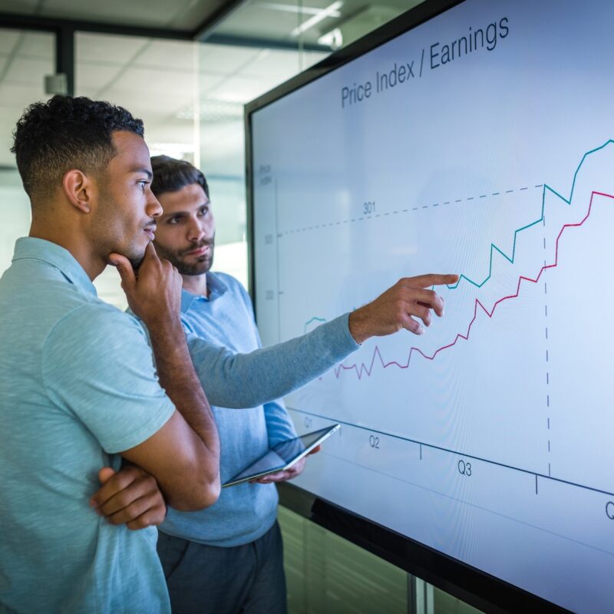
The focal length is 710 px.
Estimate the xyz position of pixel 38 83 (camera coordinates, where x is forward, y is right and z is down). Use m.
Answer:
(3.21, -1.21, -1.01)

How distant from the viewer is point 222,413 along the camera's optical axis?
70.4 inches

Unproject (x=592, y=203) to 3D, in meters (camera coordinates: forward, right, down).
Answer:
(1.17, 0.47, -0.17)

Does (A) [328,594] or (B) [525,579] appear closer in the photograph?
(B) [525,579]

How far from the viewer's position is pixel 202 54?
3279 millimetres

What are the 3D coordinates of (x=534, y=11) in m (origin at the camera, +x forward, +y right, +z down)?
(1.28, 0.41, -0.53)

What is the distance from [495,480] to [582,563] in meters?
0.22

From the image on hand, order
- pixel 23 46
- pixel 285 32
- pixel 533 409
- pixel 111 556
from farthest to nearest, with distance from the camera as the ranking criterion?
pixel 23 46 > pixel 285 32 > pixel 533 409 > pixel 111 556

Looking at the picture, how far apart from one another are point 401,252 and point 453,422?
398 millimetres

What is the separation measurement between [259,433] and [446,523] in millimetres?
574

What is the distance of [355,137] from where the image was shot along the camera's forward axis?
5.82 feet

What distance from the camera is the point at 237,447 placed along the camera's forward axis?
1.81 metres

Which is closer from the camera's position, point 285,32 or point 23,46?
point 285,32

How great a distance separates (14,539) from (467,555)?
85 cm

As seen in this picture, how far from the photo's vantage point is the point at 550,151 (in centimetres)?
124

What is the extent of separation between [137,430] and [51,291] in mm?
242

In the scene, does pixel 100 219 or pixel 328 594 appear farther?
pixel 328 594

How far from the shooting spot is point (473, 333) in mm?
1420

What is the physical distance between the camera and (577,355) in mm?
1199

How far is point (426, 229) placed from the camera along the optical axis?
5.04 feet

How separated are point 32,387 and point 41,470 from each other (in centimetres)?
13

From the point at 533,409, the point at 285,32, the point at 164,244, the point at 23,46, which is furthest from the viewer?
the point at 23,46

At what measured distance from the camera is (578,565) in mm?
1210
